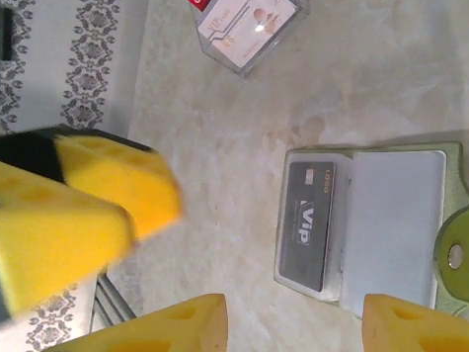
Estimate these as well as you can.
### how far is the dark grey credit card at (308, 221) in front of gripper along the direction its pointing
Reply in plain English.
Depth-wise, along the approach, the dark grey credit card at (308, 221) lies in front of the fingers by 16.0 centimeters.

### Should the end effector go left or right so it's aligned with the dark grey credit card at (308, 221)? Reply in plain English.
The dark grey credit card at (308, 221) lies to the gripper's right.

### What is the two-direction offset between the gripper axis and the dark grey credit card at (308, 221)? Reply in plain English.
In the tool frame, pointing the fingers straight at the dark grey credit card at (308, 221) calls for a shift of 1.1 centimeters right and 8.2 centimeters down.

